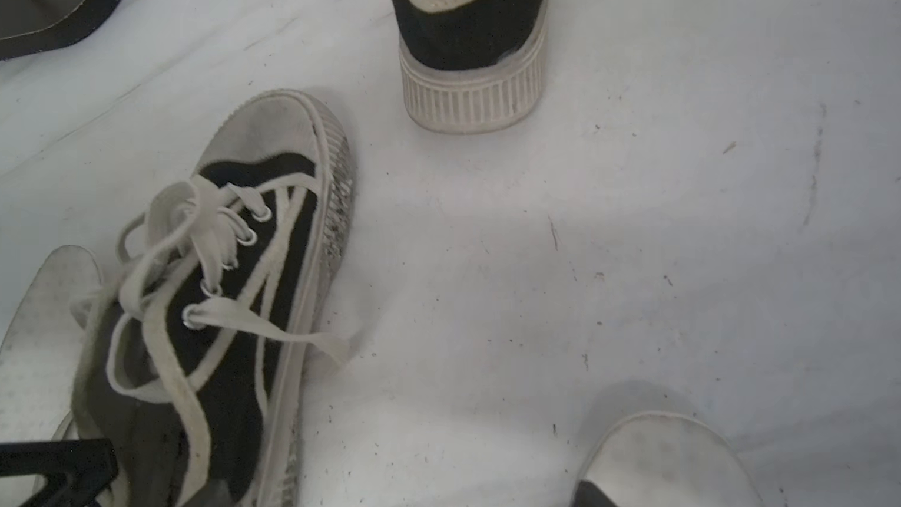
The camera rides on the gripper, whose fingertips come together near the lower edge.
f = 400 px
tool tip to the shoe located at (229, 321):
10.4 cm
